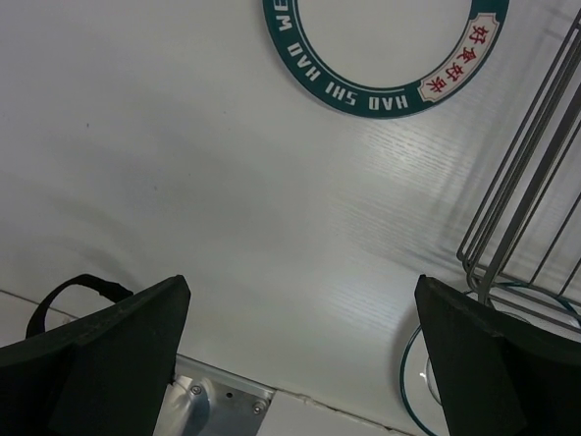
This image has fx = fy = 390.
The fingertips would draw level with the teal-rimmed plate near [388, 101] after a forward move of 19.0 cm.
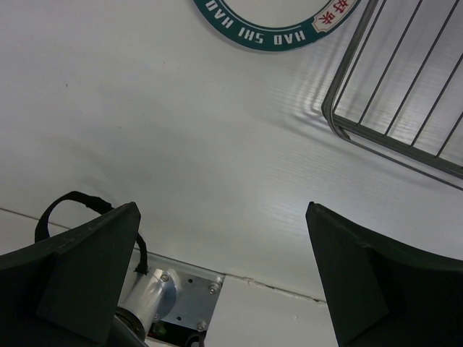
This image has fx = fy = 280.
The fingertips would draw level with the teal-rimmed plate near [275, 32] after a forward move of 20.4 cm.
